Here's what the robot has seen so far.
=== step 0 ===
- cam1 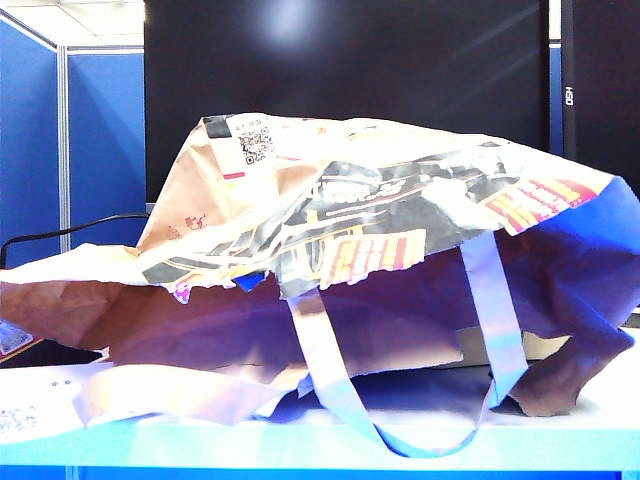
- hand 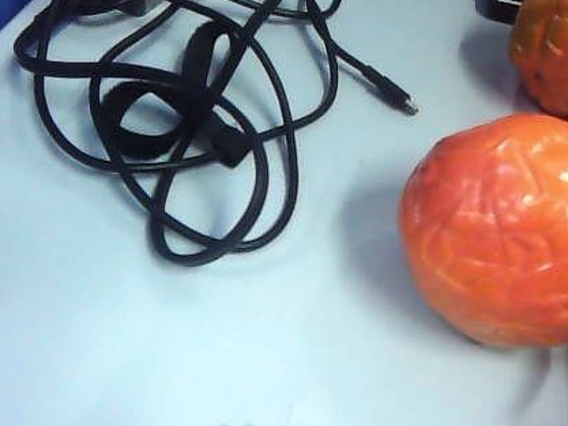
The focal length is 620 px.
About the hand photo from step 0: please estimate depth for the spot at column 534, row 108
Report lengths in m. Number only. 0.310
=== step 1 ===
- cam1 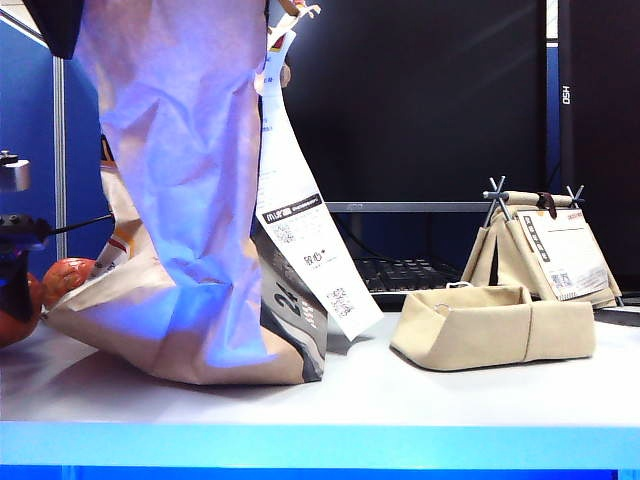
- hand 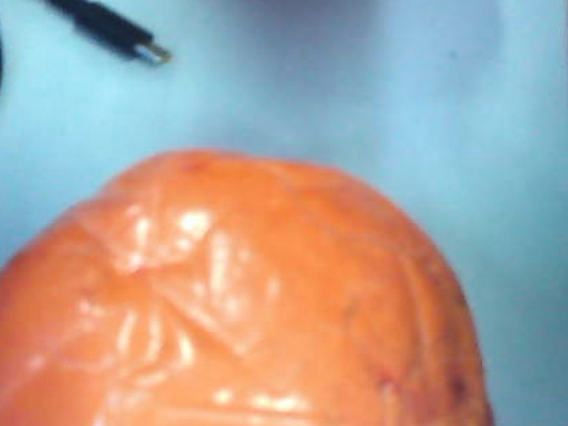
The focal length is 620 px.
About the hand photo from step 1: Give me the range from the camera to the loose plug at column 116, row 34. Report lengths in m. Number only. 0.154
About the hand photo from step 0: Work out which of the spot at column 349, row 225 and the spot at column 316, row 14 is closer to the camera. spot at column 349, row 225
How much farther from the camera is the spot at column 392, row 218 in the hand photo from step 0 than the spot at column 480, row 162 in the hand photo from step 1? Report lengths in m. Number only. 0.101
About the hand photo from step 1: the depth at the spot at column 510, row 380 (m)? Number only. 0.139
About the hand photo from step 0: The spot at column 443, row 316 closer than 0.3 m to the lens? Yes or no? yes
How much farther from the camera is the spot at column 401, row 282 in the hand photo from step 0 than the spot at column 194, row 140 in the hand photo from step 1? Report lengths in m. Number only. 0.080
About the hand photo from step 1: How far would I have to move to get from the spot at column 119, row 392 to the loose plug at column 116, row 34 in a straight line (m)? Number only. 0.110
